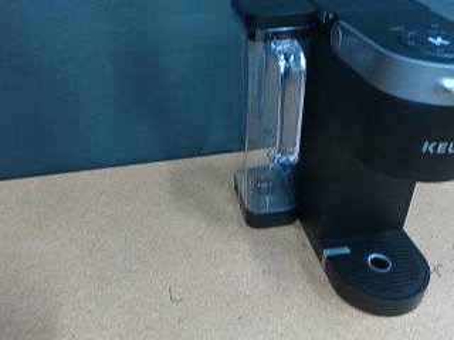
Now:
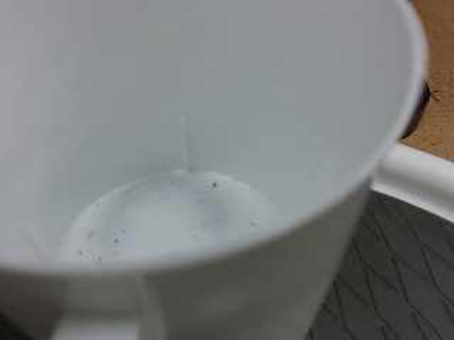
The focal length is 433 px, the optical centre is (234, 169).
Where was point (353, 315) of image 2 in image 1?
out of view
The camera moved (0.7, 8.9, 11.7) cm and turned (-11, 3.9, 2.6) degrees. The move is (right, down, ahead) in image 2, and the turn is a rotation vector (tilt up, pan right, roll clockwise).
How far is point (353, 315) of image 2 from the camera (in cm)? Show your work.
Same point in image 1: out of view, so can't triangulate
Estimated depth ≈ 11.8 cm
